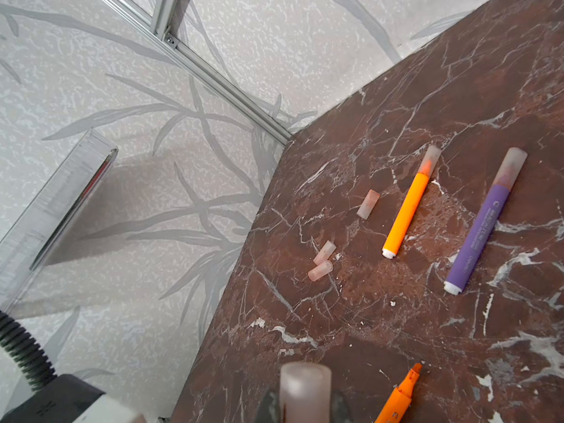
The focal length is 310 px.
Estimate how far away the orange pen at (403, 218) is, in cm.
34.6
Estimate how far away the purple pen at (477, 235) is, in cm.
26.0
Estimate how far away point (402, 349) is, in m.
0.285
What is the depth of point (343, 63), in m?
0.643
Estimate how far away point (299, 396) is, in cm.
9.0
